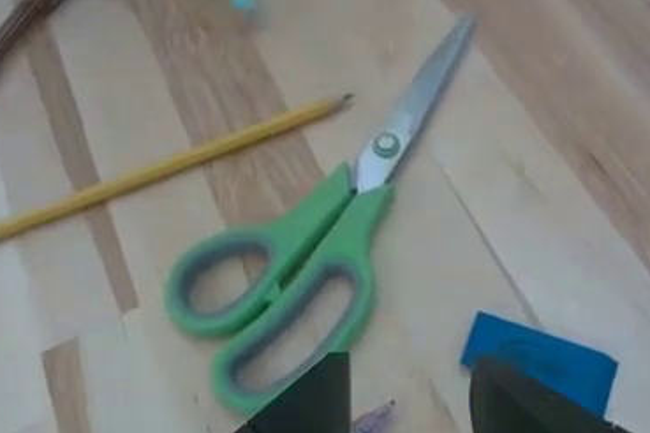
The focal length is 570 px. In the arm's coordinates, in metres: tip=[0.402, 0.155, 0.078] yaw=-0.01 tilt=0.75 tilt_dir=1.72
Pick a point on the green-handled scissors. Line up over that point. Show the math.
Green-handled scissors: pixel (314, 243)
Spot straight below the gripper: (427, 431)
Gap right in the picture ≈ -0.042 m
Gap up in the picture ≈ 0.072 m
Picture right, in the arm's axes = (cos(yaw), sin(yaw)) = (cos(-0.01), sin(-0.01)) = (1.000, -0.010)
Picture up, in the arm's axes = (-sin(yaw), cos(yaw)) = (0.010, 1.000)
Move = gap right · picture right + gap up · picture up = -0.042 · (1.000, -0.010) + 0.072 · (0.010, 1.000) = (-0.041, 0.072) m
Goal = tip + move = (0.402, 0.155) + (-0.041, 0.072) = (0.361, 0.227) m
Distance to move = √((-0.041)² + 0.072²) = 0.083 m
Lined up before moving (within 0.02 m)? 0.083 ≥ 0.02, so no
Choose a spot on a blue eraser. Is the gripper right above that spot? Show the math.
Blue eraser: pixel (573, 368)
Spot straight below the gripper: (427, 431)
Gap right in the picture ≈ 0.049 m
Gap up in the picture ≈ 0.018 m
Picture right, in the arm's axes = (cos(yaw), sin(yaw)) = (cos(-0.01), sin(-0.01)) = (1.000, -0.010)
Picture up, in the arm's axes = (-sin(yaw), cos(yaw)) = (0.010, 1.000)
Move = gap right · picture right + gap up · picture up = 0.049 · (1.000, -0.010) + 0.018 · (0.010, 1.000) = (0.049, 0.018) m
Goal = tip + move = (0.402, 0.155) + (0.049, 0.018) = (0.451, 0.173) m
Distance to move = √(0.049² + 0.018²) = 0.052 m
Lined up (within 0.02 m)? 0.052 ≥ 0.02, so no
